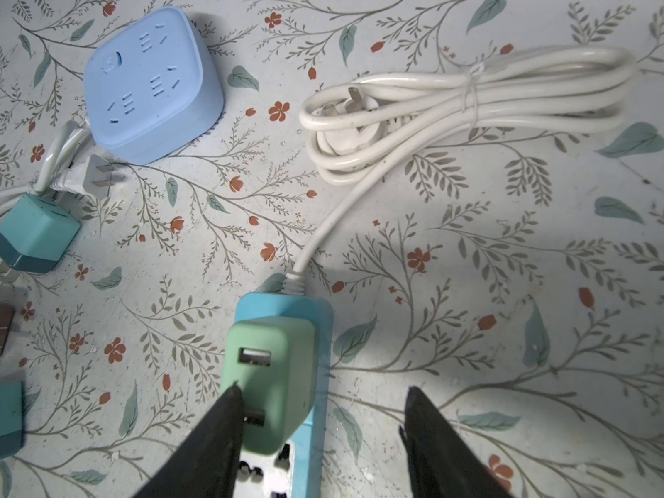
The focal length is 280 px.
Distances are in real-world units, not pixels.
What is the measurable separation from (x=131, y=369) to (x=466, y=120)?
260 mm

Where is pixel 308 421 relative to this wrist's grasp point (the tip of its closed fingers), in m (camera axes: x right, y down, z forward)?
(-0.008, 0.028, 0.039)

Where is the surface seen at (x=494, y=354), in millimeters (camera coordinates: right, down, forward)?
(87, 53, 153)

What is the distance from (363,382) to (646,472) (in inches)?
5.14

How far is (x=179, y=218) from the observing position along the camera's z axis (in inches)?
8.12

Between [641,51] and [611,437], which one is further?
[641,51]

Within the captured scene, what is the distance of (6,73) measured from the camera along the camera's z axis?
0.917ft

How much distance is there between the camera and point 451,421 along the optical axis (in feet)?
0.495

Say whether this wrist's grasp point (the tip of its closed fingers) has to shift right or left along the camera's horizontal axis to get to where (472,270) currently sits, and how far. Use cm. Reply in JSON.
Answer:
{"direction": "right", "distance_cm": 8.4}

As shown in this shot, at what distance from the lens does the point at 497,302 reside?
0.157 m

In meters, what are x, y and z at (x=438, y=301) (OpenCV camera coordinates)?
(0.061, 0.028, 0.163)

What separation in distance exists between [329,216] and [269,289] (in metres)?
0.060

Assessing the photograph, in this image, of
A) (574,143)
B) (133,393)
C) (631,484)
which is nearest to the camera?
(631,484)

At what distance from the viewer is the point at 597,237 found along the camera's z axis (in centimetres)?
15.4

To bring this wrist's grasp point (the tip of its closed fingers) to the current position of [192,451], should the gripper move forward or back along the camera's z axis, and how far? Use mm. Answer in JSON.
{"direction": "back", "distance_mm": 31}

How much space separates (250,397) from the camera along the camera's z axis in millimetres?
97

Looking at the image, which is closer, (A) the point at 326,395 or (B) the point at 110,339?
(A) the point at 326,395

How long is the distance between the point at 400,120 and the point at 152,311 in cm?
20.3

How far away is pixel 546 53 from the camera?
0.509 feet

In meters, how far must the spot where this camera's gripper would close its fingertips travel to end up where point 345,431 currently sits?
0.080

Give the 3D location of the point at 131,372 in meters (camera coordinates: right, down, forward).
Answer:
(-0.138, 0.079, 0.191)

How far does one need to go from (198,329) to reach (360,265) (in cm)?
11.6

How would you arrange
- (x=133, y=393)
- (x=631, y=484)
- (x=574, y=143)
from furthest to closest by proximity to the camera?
(x=133, y=393) > (x=574, y=143) > (x=631, y=484)

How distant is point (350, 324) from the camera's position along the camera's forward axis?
17.0 centimetres

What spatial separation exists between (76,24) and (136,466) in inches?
15.07

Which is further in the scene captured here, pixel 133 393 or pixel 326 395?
pixel 133 393

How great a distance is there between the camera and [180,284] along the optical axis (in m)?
0.196
